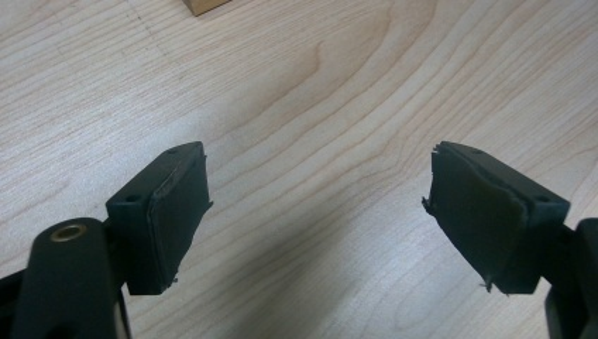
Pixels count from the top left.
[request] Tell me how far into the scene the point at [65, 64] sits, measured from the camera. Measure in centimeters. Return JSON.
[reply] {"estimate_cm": 14.2}
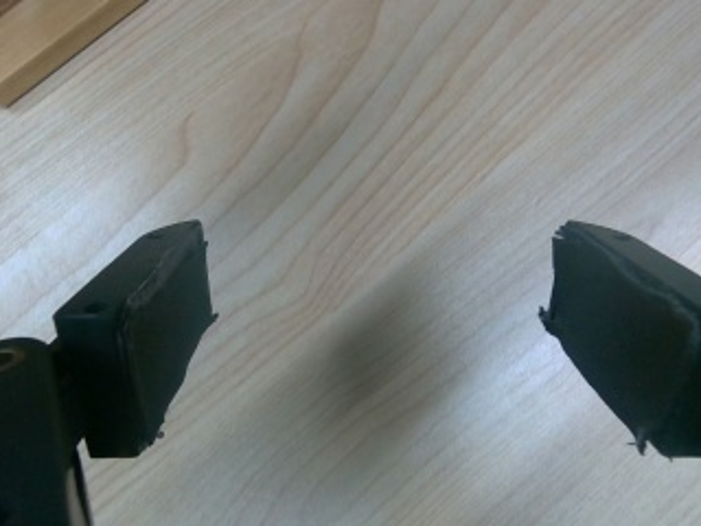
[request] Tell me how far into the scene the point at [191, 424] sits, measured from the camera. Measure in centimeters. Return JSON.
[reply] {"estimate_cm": 15.2}
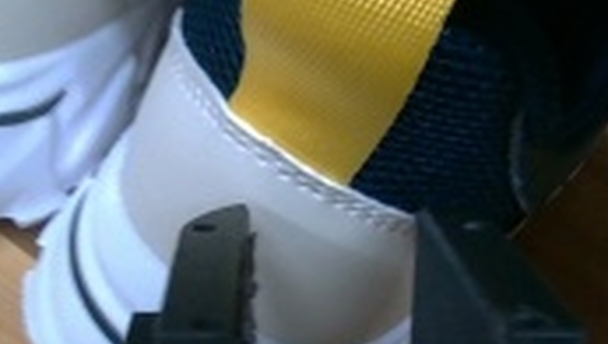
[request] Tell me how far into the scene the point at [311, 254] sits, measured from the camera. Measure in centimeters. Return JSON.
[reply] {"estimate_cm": 9.8}
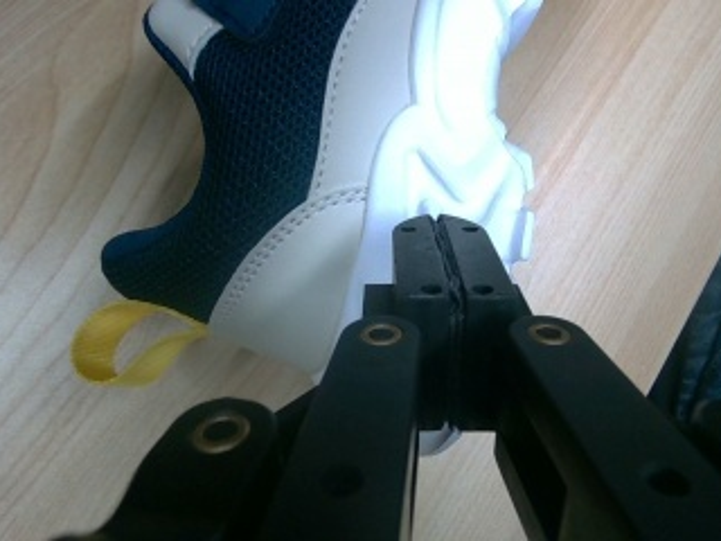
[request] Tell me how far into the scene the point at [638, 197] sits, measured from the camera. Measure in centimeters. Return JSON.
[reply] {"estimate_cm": 20.3}
